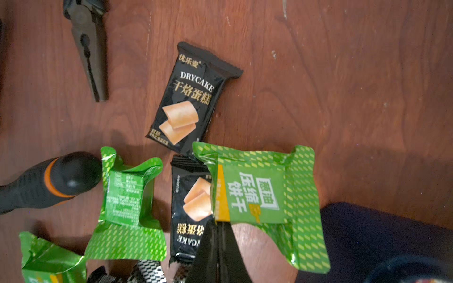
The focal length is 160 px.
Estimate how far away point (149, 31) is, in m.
0.13
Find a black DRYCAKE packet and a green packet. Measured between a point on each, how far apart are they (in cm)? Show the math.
Black DRYCAKE packet: pixel (191, 175), depth: about 13.1 cm
Green packet: pixel (128, 234), depth: about 13.7 cm
Offset across the image: about 7.4 cm
Depth offset = 13.7 - 13.1 = 0.6 cm
Distance = sqrt(offset across the image^2 + depth offset^2) = sqrt(7.4^2 + 0.6^2) = 7.4 cm
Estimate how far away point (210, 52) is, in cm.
13.0
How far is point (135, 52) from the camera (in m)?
0.13
